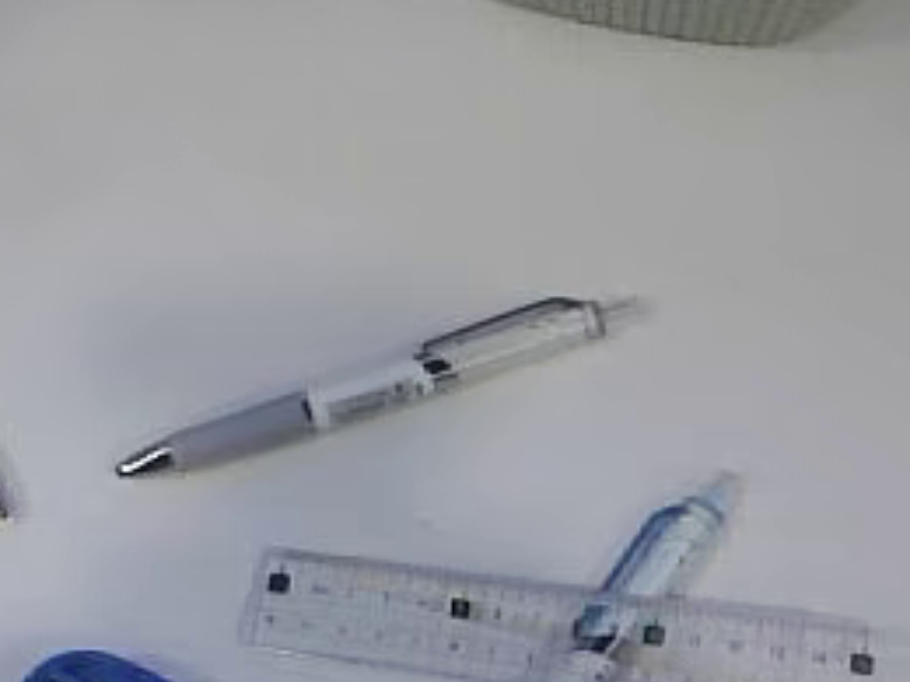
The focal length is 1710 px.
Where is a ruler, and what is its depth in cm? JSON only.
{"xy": [701, 655], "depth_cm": 43.3}
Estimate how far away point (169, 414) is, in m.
0.475
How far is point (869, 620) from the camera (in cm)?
43.8
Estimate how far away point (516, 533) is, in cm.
45.5
